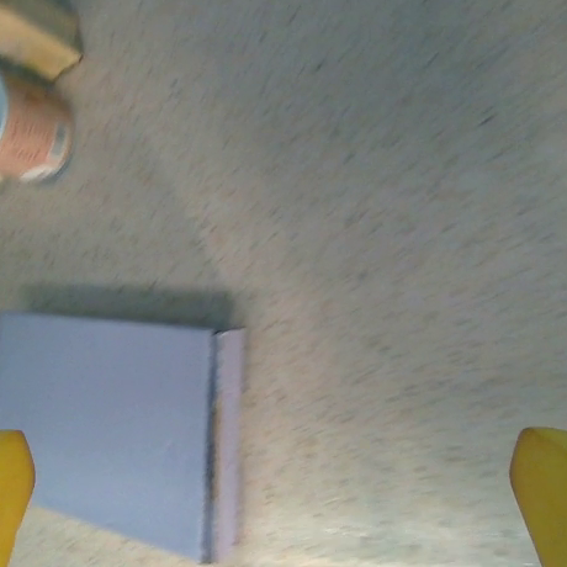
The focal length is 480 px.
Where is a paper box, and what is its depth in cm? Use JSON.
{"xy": [102, 432], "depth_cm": 30.5}
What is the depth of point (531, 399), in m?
0.23
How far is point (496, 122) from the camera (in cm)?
24.2
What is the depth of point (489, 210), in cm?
24.1
